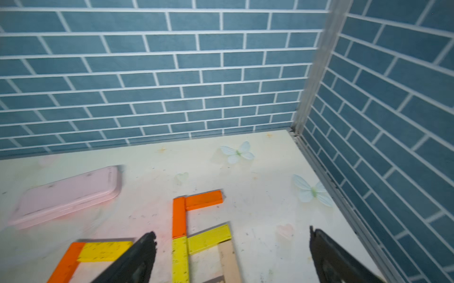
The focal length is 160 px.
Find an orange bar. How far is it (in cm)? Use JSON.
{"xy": [205, 199], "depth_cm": 39.7}
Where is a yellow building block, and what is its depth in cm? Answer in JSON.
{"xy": [204, 241], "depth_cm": 33.3}
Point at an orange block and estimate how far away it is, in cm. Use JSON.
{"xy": [178, 227], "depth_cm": 34.9}
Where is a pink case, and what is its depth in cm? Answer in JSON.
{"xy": [57, 198], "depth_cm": 36.9}
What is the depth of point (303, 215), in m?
0.390
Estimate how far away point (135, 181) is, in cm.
44.6
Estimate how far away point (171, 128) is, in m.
0.566
